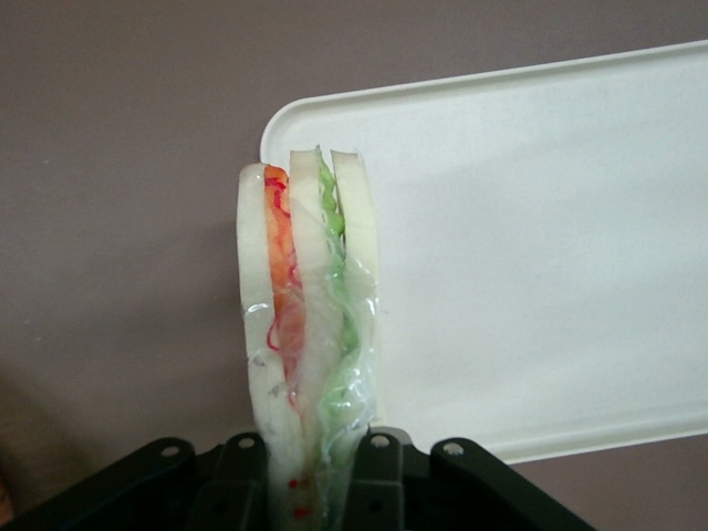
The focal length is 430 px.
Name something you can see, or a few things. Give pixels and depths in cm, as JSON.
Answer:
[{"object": "wedge", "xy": [308, 321], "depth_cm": 13.2}]

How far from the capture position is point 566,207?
0.966 feet

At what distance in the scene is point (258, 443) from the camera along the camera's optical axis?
0.389ft

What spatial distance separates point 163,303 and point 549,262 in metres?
0.270

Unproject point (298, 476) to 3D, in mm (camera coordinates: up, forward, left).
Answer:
(-54, 113, 16)

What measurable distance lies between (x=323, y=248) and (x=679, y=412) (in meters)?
0.322

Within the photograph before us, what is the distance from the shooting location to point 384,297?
0.976ft

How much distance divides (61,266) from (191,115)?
0.448ft

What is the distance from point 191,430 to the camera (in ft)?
1.013

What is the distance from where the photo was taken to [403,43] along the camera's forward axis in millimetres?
280

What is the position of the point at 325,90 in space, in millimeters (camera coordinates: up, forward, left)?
(120, 283, 21)

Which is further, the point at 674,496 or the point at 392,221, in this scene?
the point at 674,496

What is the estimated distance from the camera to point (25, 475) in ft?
1.013

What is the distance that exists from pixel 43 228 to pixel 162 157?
95 mm

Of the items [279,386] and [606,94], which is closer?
[279,386]

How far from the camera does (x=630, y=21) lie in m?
0.282

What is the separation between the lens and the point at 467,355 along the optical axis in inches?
11.98

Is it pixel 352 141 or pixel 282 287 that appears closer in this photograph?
pixel 282 287
